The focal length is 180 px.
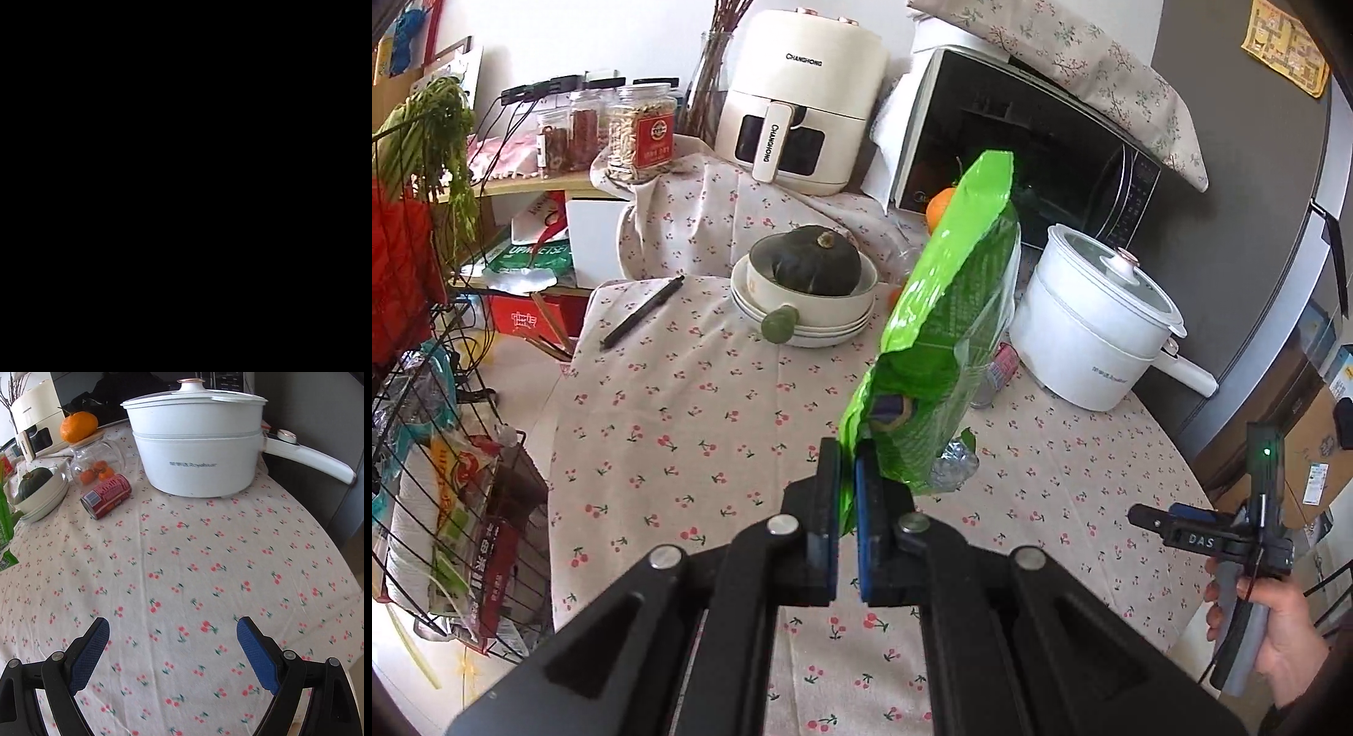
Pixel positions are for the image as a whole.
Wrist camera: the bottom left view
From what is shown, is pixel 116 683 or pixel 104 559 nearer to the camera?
pixel 116 683

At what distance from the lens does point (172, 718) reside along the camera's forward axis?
0.386 ft

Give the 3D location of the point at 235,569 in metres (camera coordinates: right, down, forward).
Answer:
(0.066, 0.018, 0.210)

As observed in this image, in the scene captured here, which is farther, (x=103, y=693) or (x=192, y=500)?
(x=192, y=500)

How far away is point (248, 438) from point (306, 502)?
338 mm

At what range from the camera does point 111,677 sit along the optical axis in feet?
0.477

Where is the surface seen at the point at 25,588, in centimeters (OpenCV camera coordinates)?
(-27.4, 5.2, 21.6)

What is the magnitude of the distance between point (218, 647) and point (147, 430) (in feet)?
0.923

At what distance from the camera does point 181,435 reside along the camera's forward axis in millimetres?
188

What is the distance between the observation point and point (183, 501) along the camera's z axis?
0.953 feet

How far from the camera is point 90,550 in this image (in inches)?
9.82

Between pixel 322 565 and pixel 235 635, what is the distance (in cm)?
16.7

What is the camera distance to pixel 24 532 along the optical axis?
30.9 cm

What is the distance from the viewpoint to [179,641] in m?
0.167

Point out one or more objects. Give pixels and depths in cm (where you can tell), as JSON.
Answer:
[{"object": "glass jar", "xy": [94, 458]}, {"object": "cherry-print tablecloth", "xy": [172, 570], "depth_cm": 21.8}, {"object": "white electric pot", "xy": [196, 454], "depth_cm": 21.0}, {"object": "red drink can", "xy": [106, 495], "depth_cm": 27.0}]

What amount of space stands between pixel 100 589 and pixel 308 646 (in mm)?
267

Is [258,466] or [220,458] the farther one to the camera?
[258,466]

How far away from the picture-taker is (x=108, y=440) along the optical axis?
28.8cm
